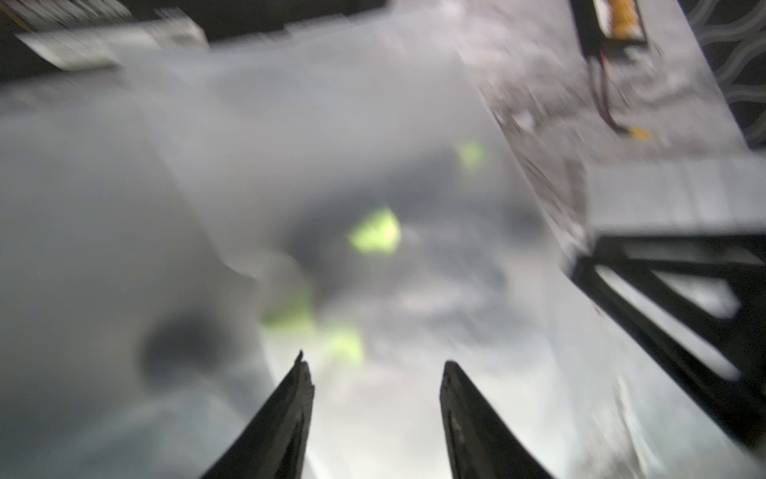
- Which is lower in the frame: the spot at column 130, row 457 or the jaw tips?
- The spot at column 130, row 457.
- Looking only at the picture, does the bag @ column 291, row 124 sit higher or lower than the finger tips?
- Higher.
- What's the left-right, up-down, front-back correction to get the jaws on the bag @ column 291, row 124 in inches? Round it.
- 2 in to the left; 2 in up; 6 in forward.
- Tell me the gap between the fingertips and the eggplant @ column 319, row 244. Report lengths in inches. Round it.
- ~4 in.
